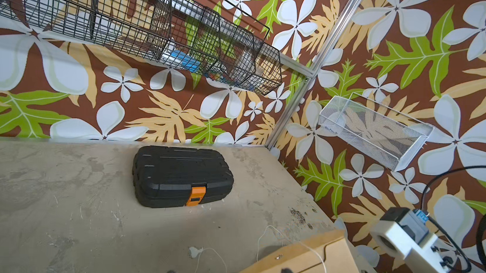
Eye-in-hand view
* **the black tool case span:** 0.23 m
* **breadth of the black tool case:** 0.14 m
* **Distance (the black tool case near column 171, row 171, the orange latch near column 198, row 190):** 0.07 m
* **depth of the orange latch:** 0.45 m
